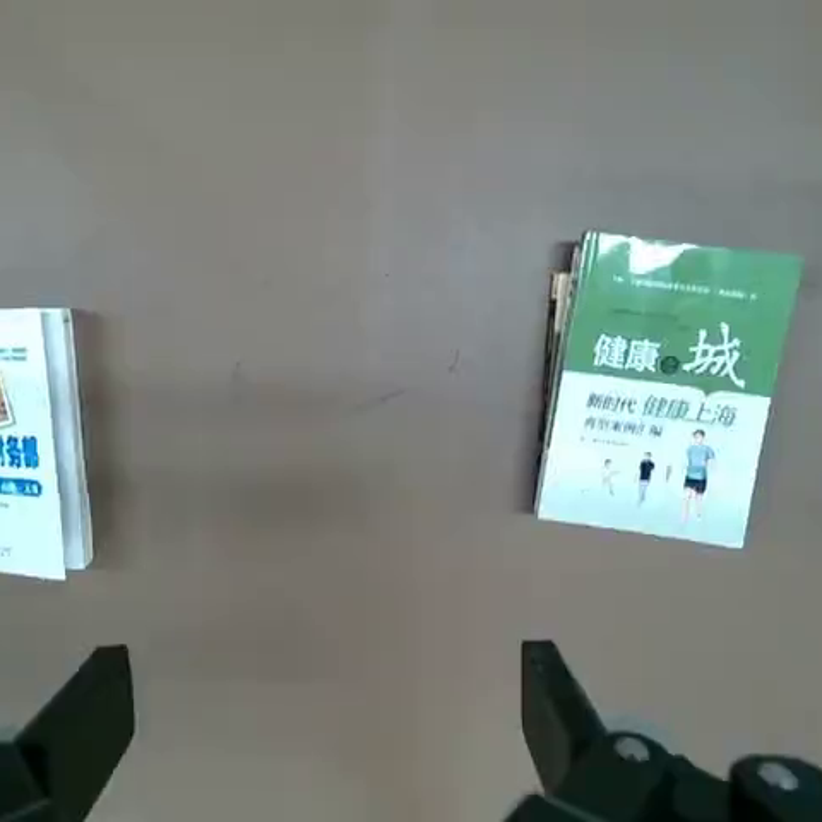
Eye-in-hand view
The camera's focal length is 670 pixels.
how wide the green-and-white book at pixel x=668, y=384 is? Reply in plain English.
Something like 18.1 centimetres.

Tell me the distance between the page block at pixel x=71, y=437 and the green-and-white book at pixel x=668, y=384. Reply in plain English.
Best guess: 52.1 centimetres.

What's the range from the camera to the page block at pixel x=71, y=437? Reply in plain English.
Roughly 60.2 centimetres from the viewpoint.

